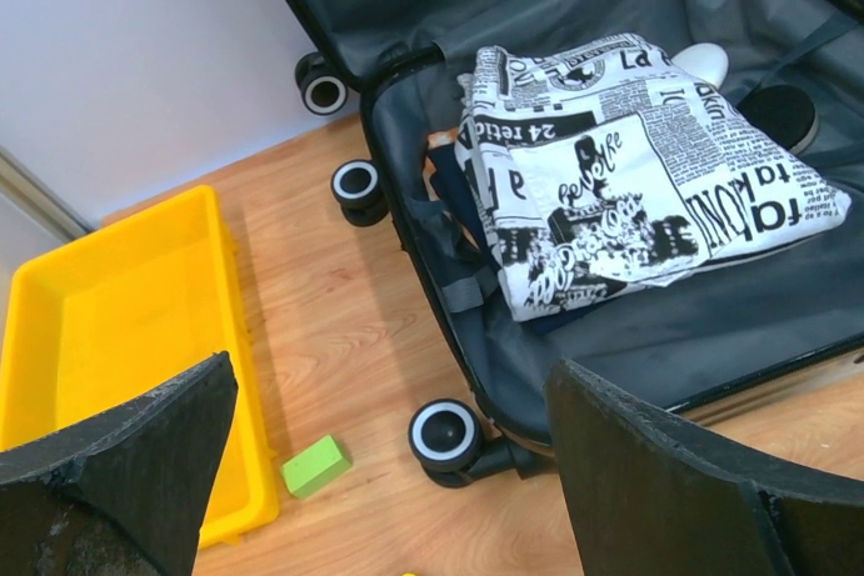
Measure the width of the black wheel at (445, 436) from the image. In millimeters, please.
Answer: It's about 54 mm across.
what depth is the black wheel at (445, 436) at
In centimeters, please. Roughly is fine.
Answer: Estimated at 39 cm.
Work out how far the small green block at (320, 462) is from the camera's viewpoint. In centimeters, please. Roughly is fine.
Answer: About 43 cm from the camera.
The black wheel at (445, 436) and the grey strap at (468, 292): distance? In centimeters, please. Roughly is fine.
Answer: 11 cm or so.
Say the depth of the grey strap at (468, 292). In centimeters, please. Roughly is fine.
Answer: That's 39 cm.
